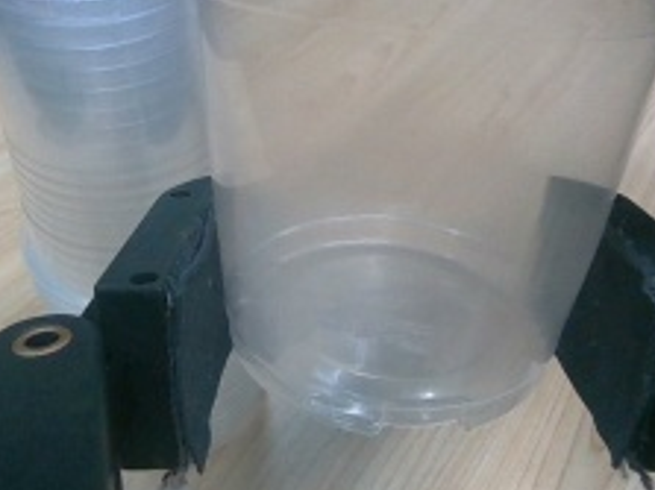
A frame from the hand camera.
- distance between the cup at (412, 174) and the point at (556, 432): 21.2 cm
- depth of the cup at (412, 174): 7.1 cm
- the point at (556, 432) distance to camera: 25.1 cm
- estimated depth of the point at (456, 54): 6.2 cm
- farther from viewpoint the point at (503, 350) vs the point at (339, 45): the point at (503, 350)
